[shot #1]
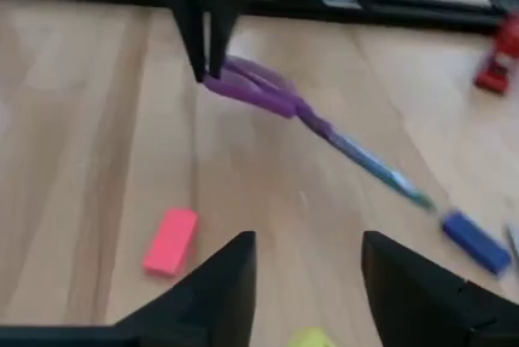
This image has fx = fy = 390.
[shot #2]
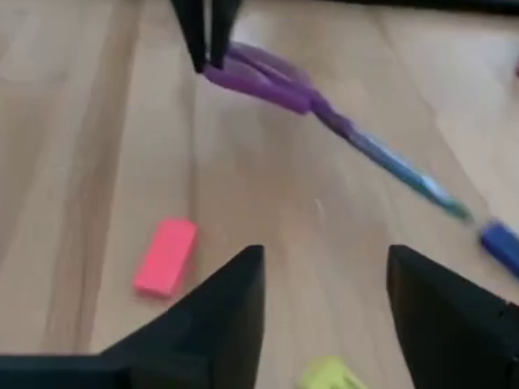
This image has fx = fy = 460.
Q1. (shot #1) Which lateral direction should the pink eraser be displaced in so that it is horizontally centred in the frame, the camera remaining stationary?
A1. right

